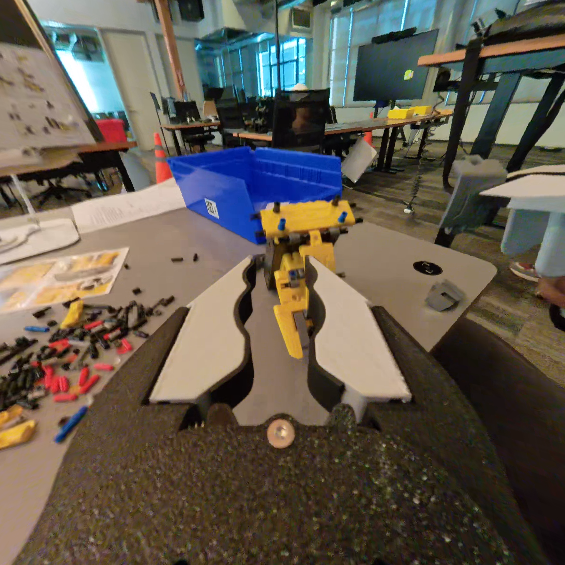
A string stretched from the point at x=450, y=315 to the point at x=426, y=40 would measure six hundred forty centimetres.
The distance between the lens and the point at x=450, y=315 is twenty-five centimetres.
For the point at x=193, y=141 versus the point at x=435, y=386, the deeper object is the point at x=193, y=141.
The depth of the point at x=69, y=200 is two hundred ninety-nine centimetres.
The distance of the point at x=69, y=200 from the point at x=193, y=141 is about two hundred seventeen centimetres.
Measured from the camera, the point at x=426, y=40 is four hundred twenty-five centimetres away.
The photo places the point at x=101, y=419 at a depth of six centimetres.
